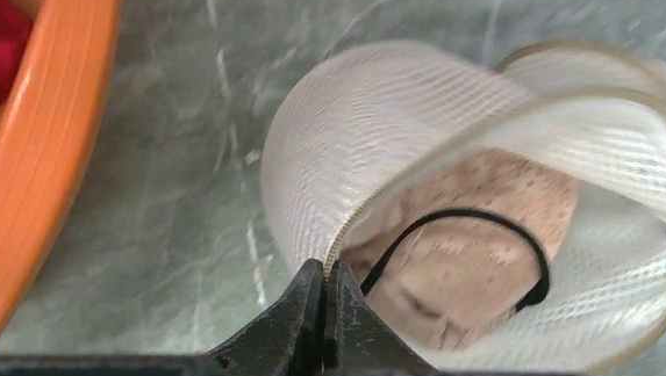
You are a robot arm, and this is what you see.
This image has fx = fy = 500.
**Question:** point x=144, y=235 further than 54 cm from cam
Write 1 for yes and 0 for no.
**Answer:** 0

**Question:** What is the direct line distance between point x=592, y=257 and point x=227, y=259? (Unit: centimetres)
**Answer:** approximately 19.5 cm

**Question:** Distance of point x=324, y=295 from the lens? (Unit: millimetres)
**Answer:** approximately 114 mm

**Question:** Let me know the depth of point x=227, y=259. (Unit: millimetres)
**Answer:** approximately 291 mm

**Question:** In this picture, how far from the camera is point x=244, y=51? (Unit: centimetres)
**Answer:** approximately 29.5 cm

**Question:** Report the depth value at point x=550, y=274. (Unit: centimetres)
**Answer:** approximately 23.4 cm

